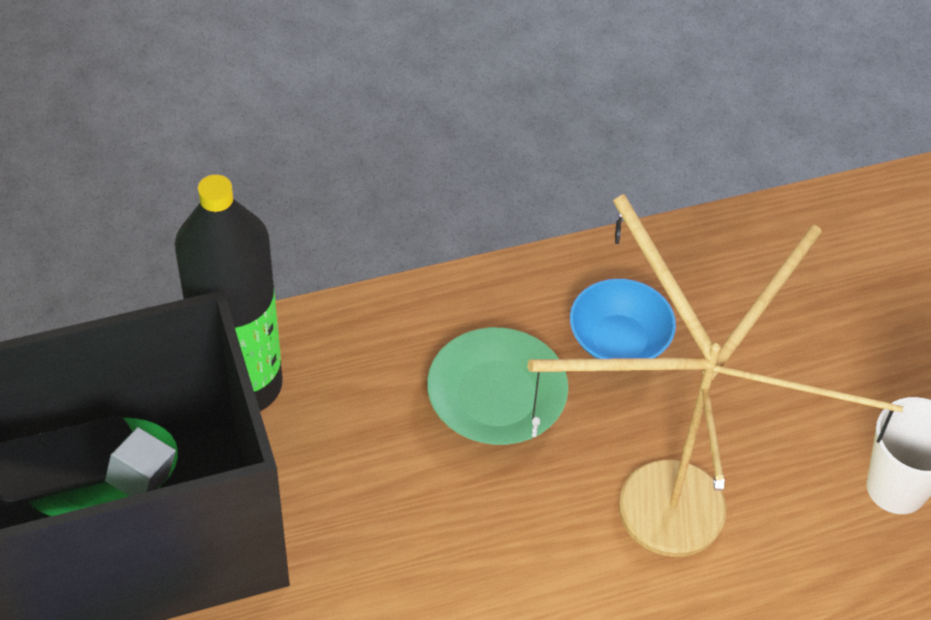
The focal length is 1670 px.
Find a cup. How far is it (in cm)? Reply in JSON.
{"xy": [909, 449], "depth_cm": 153.7}
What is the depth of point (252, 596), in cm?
159.8
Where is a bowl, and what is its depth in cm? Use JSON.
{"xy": [623, 320], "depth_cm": 180.4}
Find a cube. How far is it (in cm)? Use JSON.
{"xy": [140, 464], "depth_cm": 145.7}
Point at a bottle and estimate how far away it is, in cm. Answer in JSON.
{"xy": [236, 268], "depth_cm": 153.1}
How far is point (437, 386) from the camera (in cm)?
173.1
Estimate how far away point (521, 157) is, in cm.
280.4
